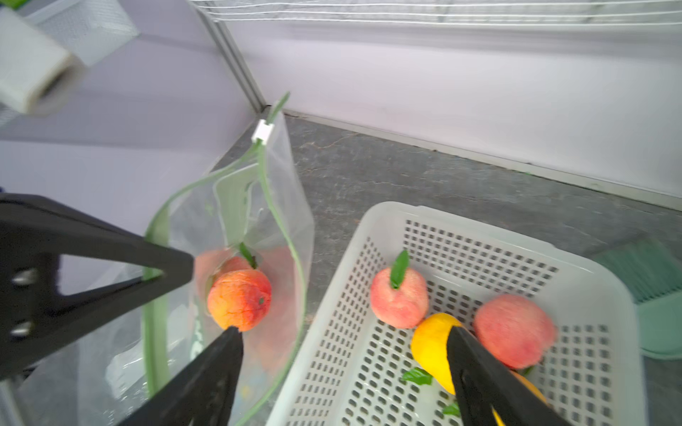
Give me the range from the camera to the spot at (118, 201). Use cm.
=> Its depth is about 50.4cm.
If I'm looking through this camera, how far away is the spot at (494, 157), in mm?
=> The depth is 439mm.
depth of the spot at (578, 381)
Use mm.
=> I'd say 223mm.
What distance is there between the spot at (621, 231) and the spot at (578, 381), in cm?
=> The distance is about 24.0cm.
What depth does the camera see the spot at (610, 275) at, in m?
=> Approximately 0.226m.
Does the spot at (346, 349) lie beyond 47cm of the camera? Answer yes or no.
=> No.
